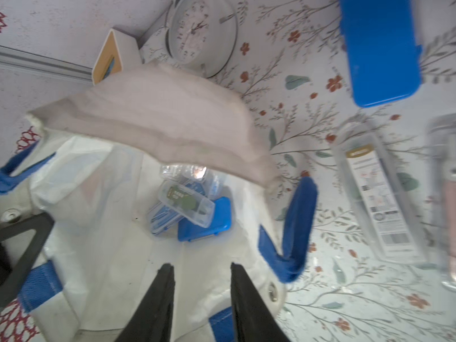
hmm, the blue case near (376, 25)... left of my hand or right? Right.
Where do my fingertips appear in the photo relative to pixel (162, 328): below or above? Above.
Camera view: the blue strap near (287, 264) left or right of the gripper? Right.
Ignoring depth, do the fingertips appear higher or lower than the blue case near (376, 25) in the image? Lower.
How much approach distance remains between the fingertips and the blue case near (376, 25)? Approximately 0.176 meters.
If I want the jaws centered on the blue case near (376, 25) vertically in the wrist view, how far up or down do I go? 0.123 meters up.
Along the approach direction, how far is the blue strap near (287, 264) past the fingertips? Approximately 0.037 meters.
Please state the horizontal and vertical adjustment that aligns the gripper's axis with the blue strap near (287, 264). 0.063 meters right, 0.037 meters down.
